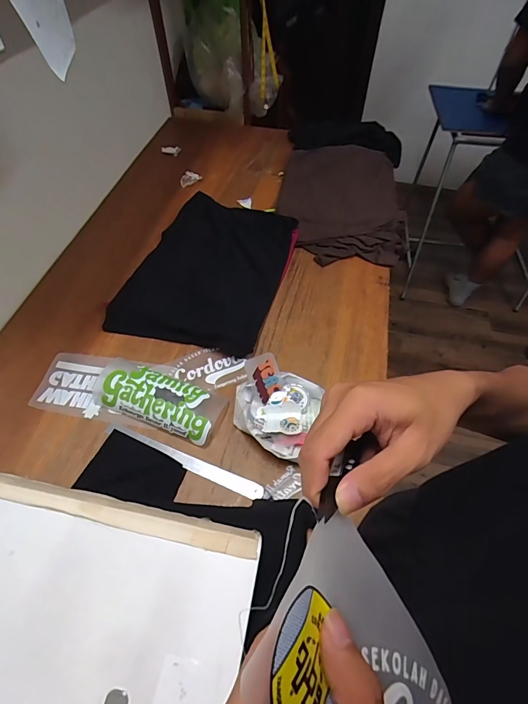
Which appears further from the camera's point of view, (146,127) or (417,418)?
(146,127)

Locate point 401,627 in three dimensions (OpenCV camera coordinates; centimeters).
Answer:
(7.4, 14.7, 19.9)

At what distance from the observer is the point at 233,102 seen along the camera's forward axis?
4.519ft

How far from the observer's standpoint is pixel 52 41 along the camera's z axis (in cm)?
49.6

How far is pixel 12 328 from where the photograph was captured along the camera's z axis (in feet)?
2.949

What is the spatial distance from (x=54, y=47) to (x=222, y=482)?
0.708m

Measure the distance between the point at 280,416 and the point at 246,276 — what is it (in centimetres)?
44.7

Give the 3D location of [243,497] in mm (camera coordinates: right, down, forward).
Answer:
(-37, 262, 668)

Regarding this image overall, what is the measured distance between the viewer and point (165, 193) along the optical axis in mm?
1151

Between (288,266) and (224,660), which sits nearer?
(224,660)

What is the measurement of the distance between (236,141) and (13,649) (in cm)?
143.3

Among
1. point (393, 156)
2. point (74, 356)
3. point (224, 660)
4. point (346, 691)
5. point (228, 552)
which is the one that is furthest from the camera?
point (393, 156)

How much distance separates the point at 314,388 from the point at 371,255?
496 millimetres

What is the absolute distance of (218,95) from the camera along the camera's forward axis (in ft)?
4.524

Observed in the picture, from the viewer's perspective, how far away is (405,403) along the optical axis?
23.0cm

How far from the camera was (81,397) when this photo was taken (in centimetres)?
77.7

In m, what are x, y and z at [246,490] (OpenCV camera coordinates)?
(-0.031, 0.251, 0.674)

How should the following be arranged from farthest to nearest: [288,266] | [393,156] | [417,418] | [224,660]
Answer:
[393,156] → [288,266] → [224,660] → [417,418]

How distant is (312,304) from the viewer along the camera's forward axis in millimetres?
940

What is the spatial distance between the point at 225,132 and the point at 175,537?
1379mm

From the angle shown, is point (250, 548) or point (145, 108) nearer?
point (250, 548)

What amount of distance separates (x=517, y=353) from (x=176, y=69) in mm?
1947

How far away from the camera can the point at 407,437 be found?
226mm
